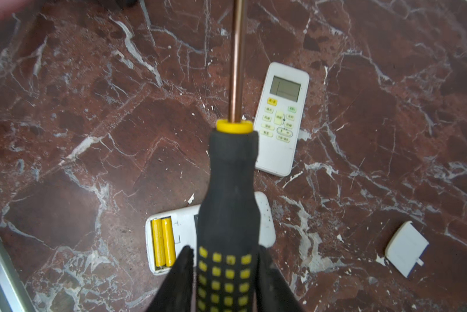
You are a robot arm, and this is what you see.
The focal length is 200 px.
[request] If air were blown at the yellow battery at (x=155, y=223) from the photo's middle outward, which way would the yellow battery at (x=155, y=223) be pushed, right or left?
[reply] left
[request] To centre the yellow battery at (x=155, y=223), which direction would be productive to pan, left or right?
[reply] left
